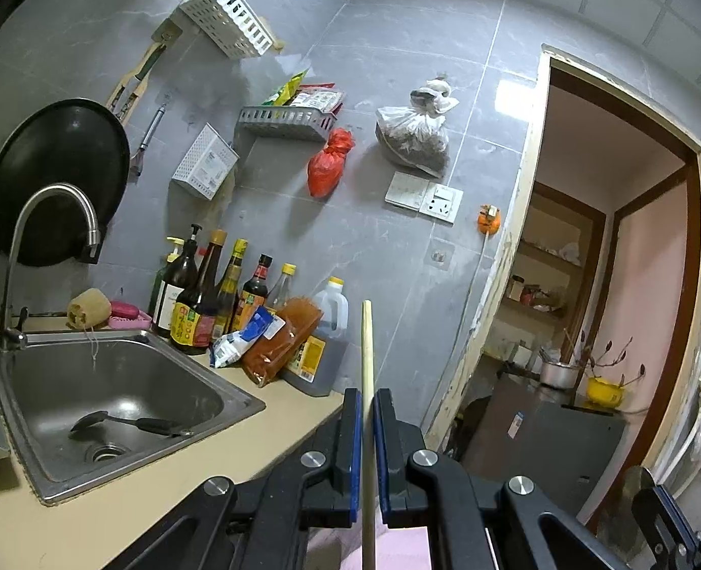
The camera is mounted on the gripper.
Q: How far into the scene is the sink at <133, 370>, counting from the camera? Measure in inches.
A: 20.5 inches
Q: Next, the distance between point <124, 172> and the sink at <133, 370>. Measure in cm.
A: 40.3 centimeters
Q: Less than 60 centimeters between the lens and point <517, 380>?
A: no
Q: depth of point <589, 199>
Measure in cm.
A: 163.9 centimeters
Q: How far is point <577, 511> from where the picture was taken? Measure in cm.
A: 78.7 centimeters
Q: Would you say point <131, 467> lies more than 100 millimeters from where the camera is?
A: yes
